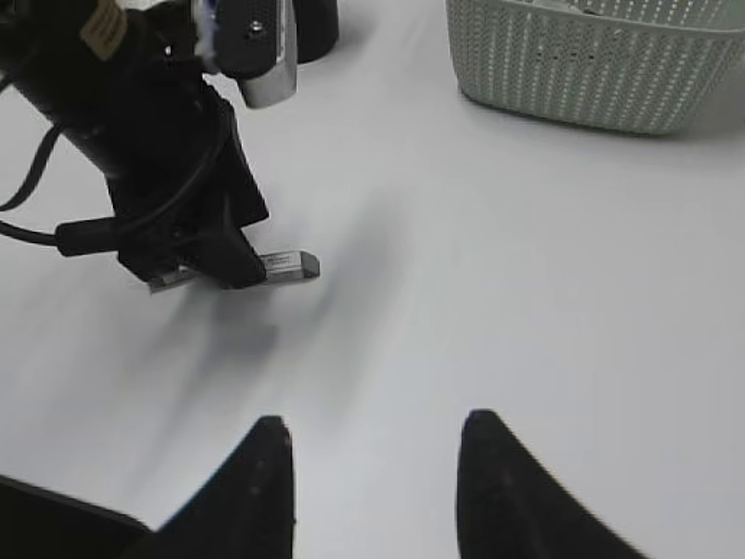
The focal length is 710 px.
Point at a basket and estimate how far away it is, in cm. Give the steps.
Location: (629, 65)
Endpoints: (454, 67), (728, 67)
Span in the image = 728 - 454 = 274 px
True span ≈ 16.9 cm
Depth = focal length * true span / span in the image = 710 * 16.9 / 274 = 43.8 cm
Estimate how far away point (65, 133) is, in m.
0.281
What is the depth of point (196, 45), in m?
0.279
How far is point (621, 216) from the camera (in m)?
0.435
